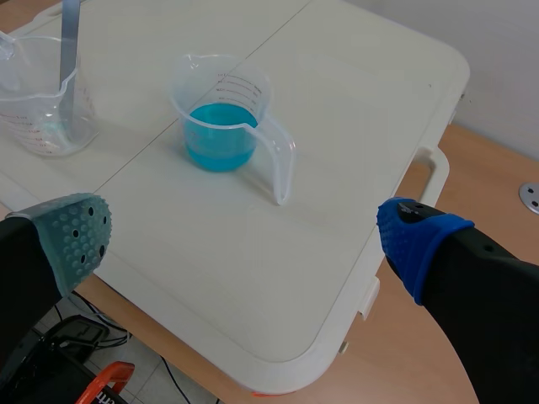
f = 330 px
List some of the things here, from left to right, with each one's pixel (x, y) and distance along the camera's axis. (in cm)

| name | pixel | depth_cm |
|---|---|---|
| clear plastic measuring cup | [48, 118] | 29.7 |
| metal spatula | [69, 107] | 30.5 |
| blue liquid | [214, 150] | 31.9 |
| clear plastic measuring cup | [222, 102] | 35.3 |

